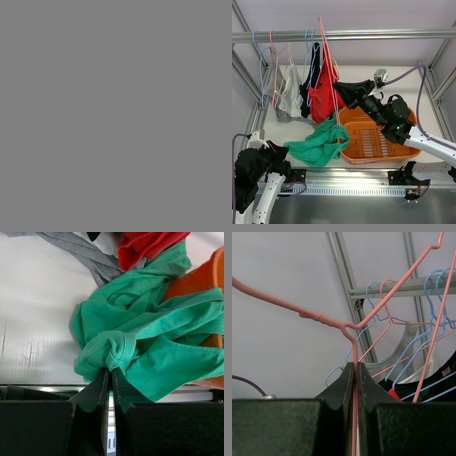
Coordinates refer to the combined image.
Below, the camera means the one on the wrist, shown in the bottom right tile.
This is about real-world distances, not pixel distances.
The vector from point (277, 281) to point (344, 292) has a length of 22.0 cm.
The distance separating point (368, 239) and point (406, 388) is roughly 60.1 cm.
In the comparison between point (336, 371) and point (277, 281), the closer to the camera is point (277, 281).
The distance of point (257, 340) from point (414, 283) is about 52.1 cm.
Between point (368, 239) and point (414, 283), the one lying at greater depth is point (368, 239).
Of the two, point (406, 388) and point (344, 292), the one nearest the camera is point (406, 388).
